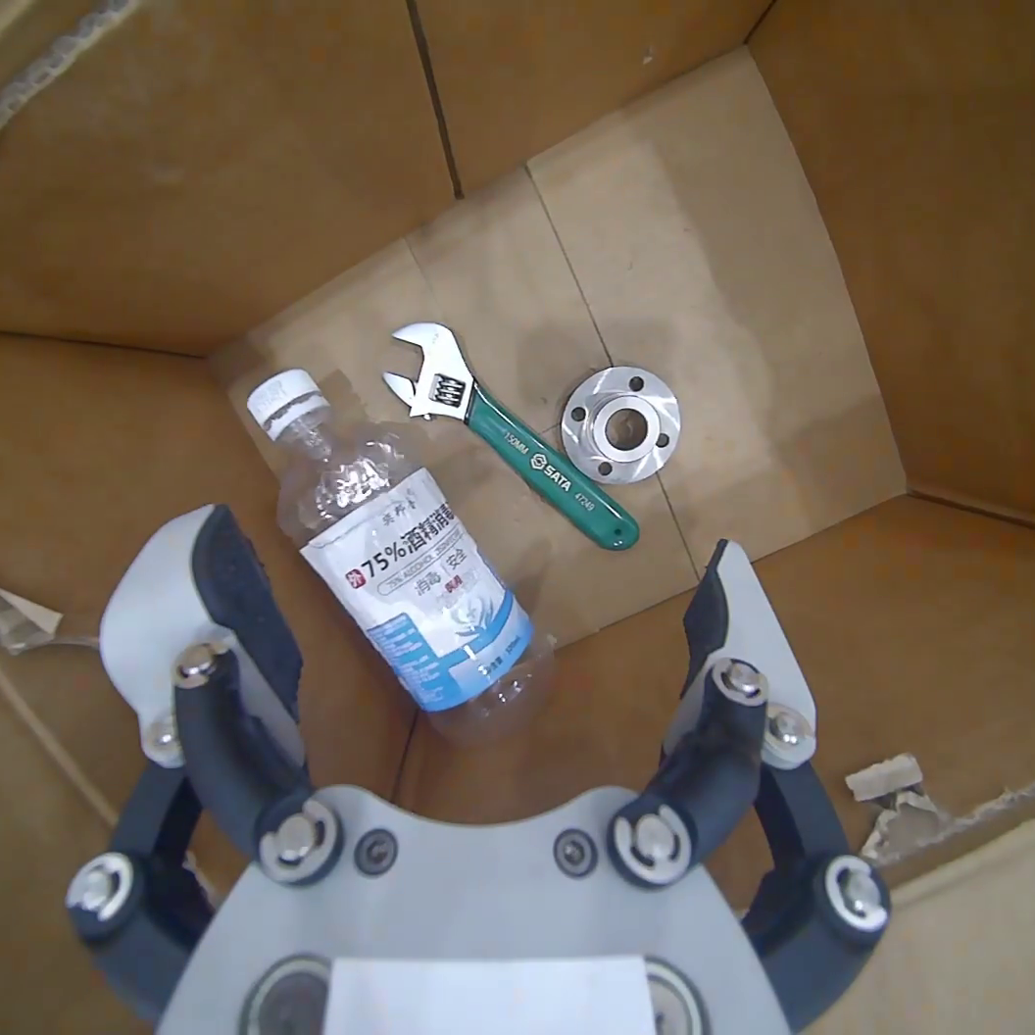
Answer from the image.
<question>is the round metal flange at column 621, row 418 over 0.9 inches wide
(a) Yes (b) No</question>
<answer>a</answer>
